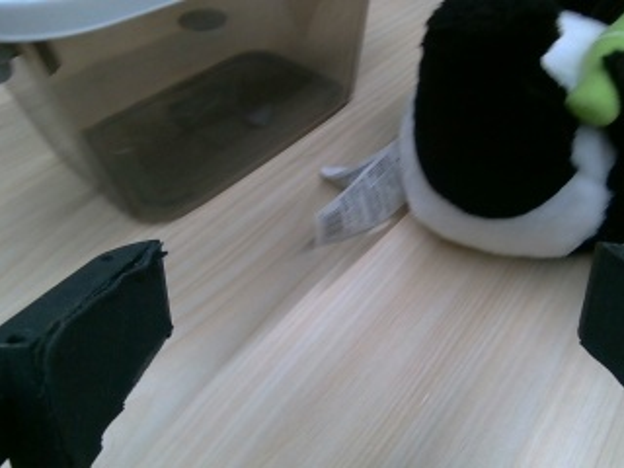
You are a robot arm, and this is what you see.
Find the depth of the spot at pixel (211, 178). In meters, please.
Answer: 0.255 meters
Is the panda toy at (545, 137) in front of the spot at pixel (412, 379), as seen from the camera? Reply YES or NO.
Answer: YES
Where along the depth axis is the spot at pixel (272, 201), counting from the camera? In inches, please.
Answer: 10.4 inches
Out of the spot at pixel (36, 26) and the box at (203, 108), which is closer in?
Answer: the spot at pixel (36, 26)
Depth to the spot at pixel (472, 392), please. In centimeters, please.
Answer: 18.5 centimeters
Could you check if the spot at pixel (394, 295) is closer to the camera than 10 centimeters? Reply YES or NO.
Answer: NO
